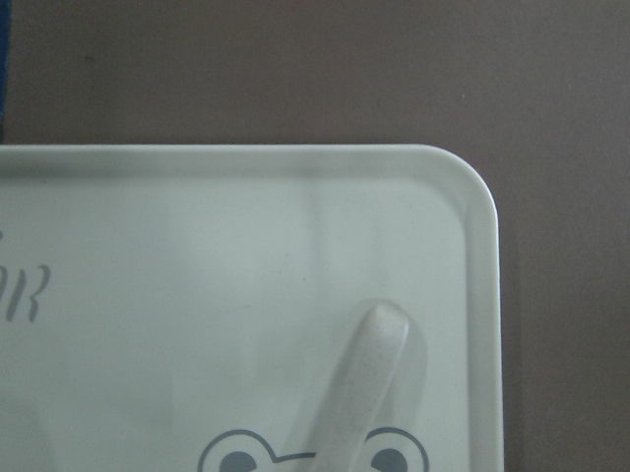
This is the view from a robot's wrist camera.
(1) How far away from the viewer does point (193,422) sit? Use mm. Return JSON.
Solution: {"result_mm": 188}
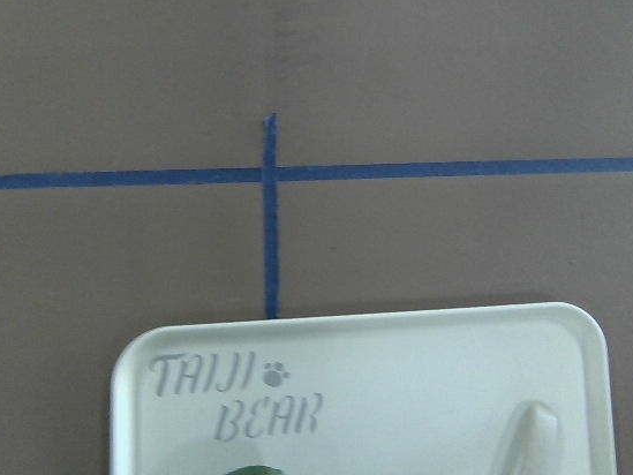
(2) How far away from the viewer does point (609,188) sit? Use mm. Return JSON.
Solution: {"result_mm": 381}
